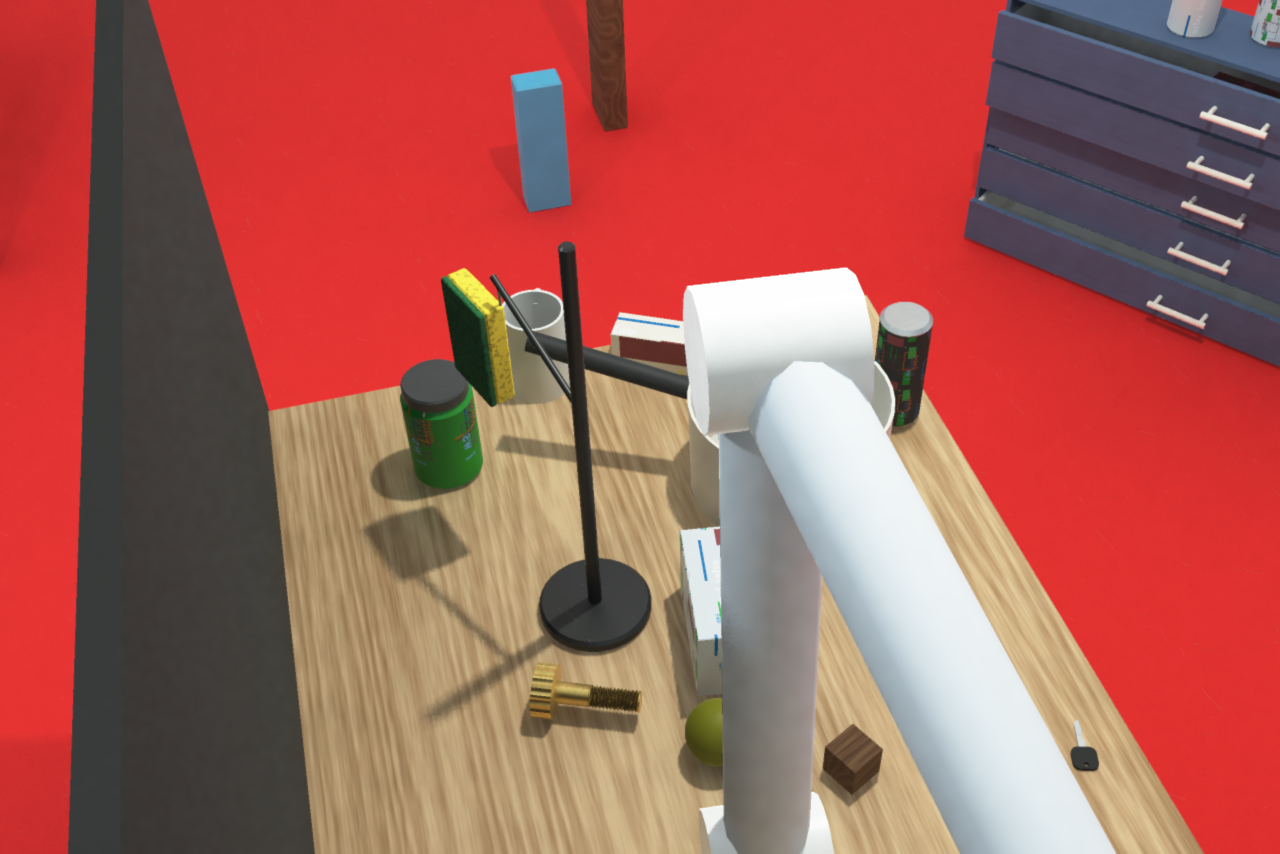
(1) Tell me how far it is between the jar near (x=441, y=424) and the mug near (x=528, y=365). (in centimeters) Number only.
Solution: 15
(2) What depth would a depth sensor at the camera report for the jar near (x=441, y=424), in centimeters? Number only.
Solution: 137
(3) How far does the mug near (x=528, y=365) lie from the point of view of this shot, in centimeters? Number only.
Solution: 149
